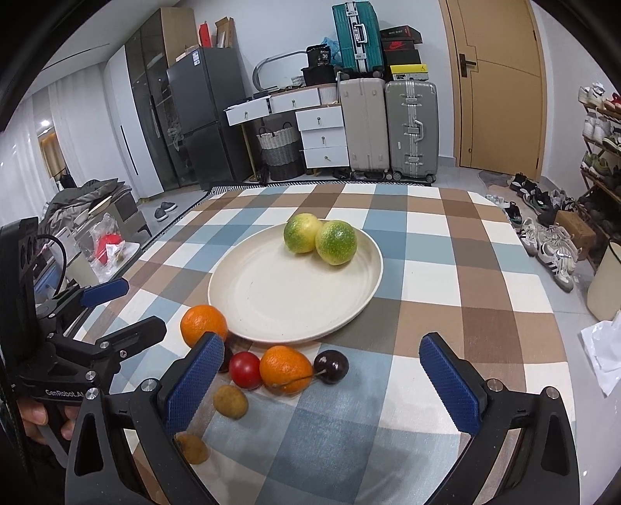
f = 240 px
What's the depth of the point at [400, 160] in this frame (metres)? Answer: That's 1.718 metres.
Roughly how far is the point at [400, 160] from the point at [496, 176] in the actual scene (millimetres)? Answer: Close to 1091 millimetres.
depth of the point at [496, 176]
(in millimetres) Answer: 1760 millimetres or so.
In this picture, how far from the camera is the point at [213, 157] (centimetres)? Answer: I'd say 220.5 centimetres.
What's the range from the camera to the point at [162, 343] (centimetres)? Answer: Roughly 26.5 centimetres.
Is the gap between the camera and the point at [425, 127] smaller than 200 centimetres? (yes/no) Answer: yes
